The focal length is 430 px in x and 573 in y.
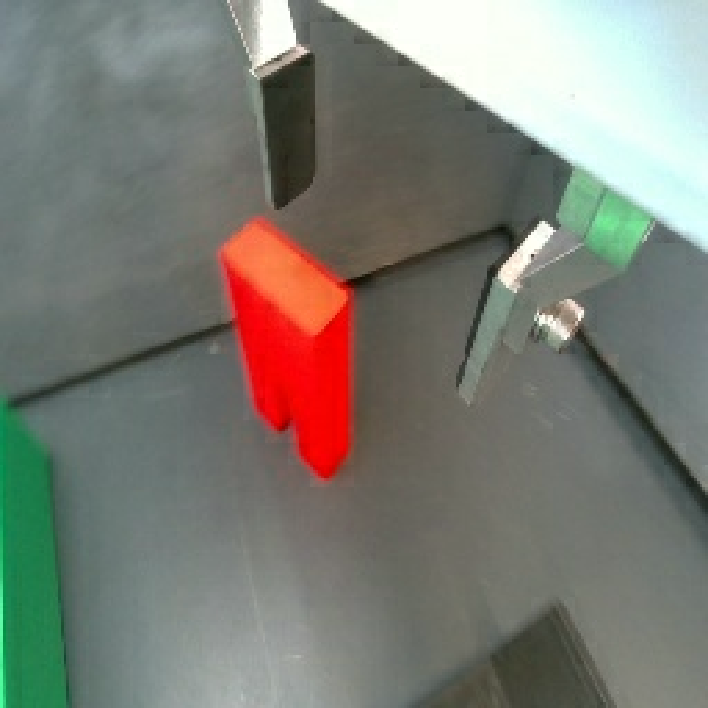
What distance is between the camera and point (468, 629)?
0.719 feet

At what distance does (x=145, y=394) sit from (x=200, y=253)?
3.17 inches

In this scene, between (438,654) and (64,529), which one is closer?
(438,654)

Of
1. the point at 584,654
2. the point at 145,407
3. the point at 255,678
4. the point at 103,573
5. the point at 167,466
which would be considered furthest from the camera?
the point at 145,407

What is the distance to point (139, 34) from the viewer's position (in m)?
0.28

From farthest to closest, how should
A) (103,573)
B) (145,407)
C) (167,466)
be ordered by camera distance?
(145,407) → (167,466) → (103,573)

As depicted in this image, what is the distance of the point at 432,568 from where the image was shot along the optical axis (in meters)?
0.23

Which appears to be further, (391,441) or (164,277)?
(164,277)

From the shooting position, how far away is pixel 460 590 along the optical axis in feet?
0.75

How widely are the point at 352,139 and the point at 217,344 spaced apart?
148 millimetres

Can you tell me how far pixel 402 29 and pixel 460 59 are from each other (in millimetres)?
12

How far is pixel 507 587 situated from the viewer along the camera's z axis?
9.00 inches

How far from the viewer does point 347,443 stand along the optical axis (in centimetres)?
26.0

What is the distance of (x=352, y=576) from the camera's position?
0.23 metres

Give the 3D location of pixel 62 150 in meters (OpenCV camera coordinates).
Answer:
(-0.179, -0.098, 0.270)

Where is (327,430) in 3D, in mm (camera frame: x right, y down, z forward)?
(-9, 29, 229)

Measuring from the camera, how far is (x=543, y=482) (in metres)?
0.26

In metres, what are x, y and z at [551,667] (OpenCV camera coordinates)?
(0.090, 0.102, 0.187)

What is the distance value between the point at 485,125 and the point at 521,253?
27.6 centimetres

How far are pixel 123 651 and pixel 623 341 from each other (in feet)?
1.07

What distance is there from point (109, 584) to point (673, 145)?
268 millimetres

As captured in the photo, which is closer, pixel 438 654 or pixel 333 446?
pixel 438 654

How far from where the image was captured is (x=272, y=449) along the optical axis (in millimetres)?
269
